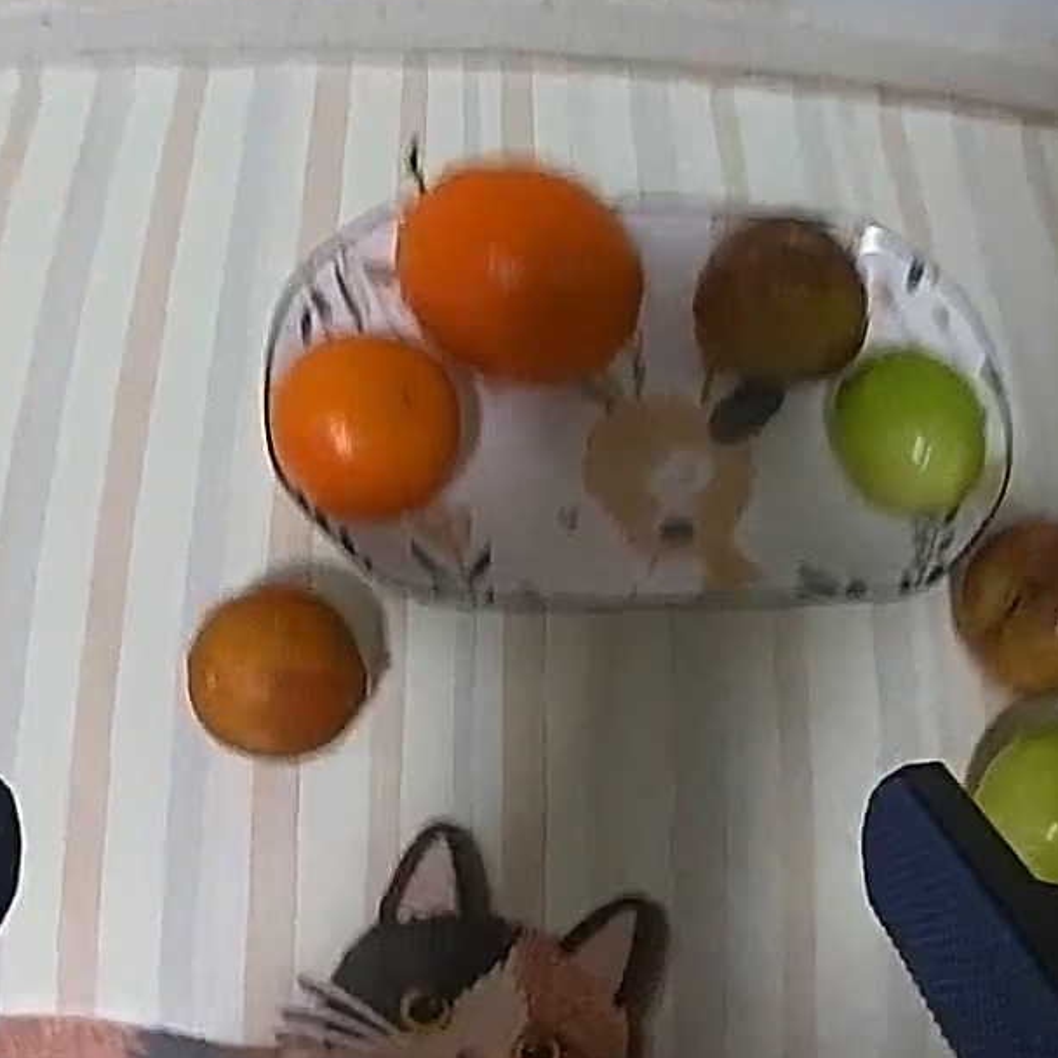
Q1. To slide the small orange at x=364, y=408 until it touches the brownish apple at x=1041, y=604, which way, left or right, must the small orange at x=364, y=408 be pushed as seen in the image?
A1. right

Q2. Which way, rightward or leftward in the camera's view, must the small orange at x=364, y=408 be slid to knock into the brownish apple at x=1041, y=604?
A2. rightward

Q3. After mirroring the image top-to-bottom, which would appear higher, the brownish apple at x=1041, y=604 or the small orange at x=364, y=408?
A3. the brownish apple

